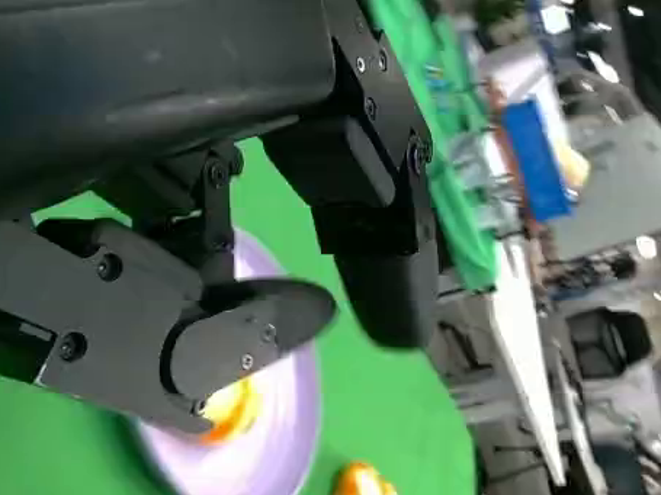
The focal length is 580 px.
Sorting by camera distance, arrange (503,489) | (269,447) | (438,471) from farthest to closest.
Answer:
1. (503,489)
2. (438,471)
3. (269,447)

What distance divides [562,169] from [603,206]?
414 millimetres

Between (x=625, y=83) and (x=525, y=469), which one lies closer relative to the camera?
(x=525, y=469)

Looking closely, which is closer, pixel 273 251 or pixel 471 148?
pixel 273 251

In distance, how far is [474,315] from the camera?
12.734 feet

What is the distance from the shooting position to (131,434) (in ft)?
1.006

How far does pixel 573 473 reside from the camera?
7.907 feet

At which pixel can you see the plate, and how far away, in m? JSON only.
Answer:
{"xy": [273, 463], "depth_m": 0.400}

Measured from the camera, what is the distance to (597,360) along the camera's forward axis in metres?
3.198

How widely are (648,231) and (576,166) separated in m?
0.368

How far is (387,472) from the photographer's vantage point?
1.915 feet

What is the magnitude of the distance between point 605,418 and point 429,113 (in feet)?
6.933

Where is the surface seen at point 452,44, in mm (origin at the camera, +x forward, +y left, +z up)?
(1380, -295, 494)

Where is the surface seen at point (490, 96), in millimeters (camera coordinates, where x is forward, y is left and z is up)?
(1394, -391, 371)

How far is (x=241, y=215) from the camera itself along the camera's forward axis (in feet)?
1.580

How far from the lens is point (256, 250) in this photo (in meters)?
0.433

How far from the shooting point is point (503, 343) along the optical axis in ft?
3.915

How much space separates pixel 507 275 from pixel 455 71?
1.712 feet
